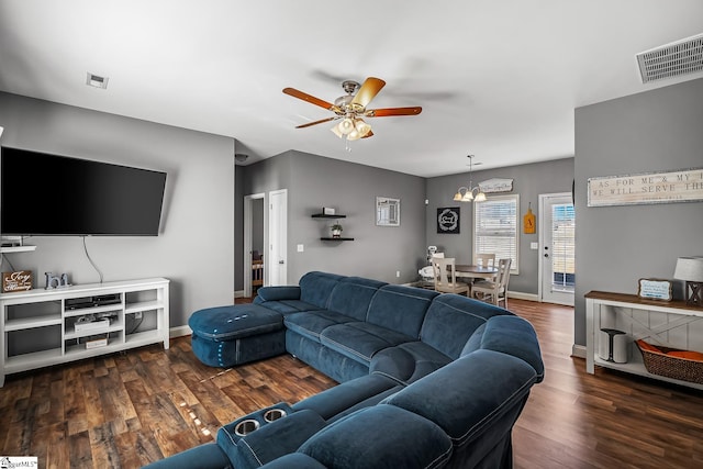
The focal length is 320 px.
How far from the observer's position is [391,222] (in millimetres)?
7223

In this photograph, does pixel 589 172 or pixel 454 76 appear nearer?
pixel 454 76

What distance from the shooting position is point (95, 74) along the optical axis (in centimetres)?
281

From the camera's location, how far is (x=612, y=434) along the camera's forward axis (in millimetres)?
2152

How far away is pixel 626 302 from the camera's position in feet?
9.61

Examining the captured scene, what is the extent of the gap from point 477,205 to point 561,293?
2.41 meters

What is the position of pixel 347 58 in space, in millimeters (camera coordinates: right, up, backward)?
(-30, 1389, -2553)

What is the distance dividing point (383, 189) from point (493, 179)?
2373 millimetres

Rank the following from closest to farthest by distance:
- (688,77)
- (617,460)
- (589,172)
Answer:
(617,460)
(688,77)
(589,172)

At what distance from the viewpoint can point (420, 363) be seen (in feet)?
7.25

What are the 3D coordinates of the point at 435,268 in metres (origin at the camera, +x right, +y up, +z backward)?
(1.41, -0.57, -5.41)

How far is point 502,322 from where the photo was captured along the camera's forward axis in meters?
1.96

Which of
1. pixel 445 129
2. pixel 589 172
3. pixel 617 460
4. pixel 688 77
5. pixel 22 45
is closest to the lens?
pixel 617 460

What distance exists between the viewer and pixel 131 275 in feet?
12.6

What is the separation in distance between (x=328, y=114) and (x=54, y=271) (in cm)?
339

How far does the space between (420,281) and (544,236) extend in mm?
2798

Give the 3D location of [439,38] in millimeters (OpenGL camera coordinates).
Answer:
(631, 1396, -2307)

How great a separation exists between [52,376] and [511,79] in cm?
510

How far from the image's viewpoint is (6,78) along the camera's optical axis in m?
2.89

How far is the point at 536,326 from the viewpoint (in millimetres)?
4676

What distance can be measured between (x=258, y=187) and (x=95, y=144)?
2885 mm

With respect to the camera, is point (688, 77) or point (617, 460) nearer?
point (617, 460)

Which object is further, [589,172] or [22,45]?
[589,172]
